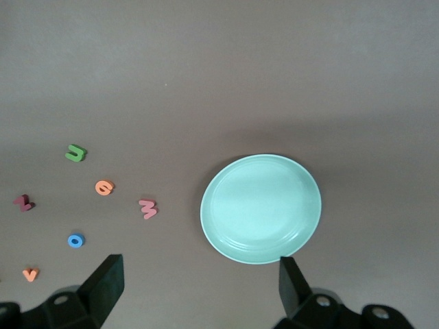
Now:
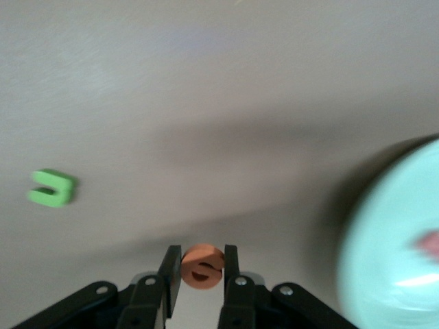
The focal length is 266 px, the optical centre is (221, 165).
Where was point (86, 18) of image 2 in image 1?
[98, 84]
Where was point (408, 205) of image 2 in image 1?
[239, 185]
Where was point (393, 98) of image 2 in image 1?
[234, 134]
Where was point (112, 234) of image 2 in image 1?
[100, 177]
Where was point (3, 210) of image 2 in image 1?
[53, 159]
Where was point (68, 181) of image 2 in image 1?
[83, 151]
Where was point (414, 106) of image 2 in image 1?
[244, 139]
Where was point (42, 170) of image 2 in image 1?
[72, 144]
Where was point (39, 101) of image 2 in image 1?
[74, 115]
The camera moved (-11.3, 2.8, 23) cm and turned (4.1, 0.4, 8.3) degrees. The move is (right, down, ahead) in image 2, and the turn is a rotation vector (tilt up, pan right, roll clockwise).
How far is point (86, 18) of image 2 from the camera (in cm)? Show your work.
In image 1: (98, 84)
Lens distortion: small
Corrected for the turn = (98, 84) rotated by (-4.1, -0.4, -8.3) degrees = (89, 122)
Shift in y = 122 - 18 = 104 px
Pixels from centre = 122 - 165 = -43 px
Depth = (focal length × move down - pixels from centre × move ahead) / shift = (266 × 2.8 - (-43) × 23) / 104 = (744.8 - (-989)) / 104 = 1733.8 / 104 = 16.7 cm
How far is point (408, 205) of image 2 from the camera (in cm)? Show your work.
In image 1: (239, 185)
Lens distortion: small
Corrected for the turn = (239, 185) rotated by (-4.1, -0.4, -8.3) degrees = (241, 201)
Shift in x = 241 - 408 = -167 px
Pixels from centre = 241 - 221 = 20 px
Depth = (focal length × move right - pixels from centre × move ahead) / shift = (266 × (-11.3) - 20 × 23) / (-167) = (-3005.8 - 460) / (-167) = -3465.8 / (-167) = 20.8 cm
